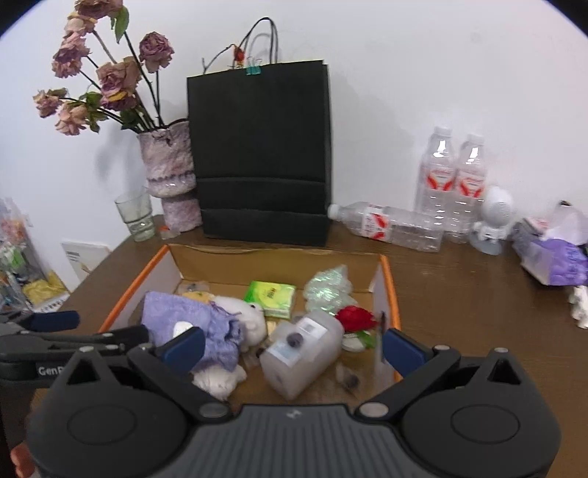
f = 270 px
Can you tell how far the translucent plastic bottle located at (303, 352) is from the camera? Reply in plain English. -> 24.8 cm or so.
How far apart, point to point, are the translucent plastic bottle located at (303, 352) and the orange-rimmed cardboard box located at (386, 291)? Reply in plain English. -> I get 13.1 cm.
Estimate the camera's range to the orange-rimmed cardboard box located at (386, 291). Reply in plain English. -> I'd estimate 31.5 cm.
At what distance from the camera does the spot at (516, 157) appear? Reply in plain English. -> The depth is 39.9 cm.
what depth is the spot at (270, 278) at
Reply in plain English. -> Roughly 39.9 cm.
Tell me how far into the scene the spot at (153, 110) sits, measured from the camera. Reply in plain English. -> About 45.7 cm from the camera.
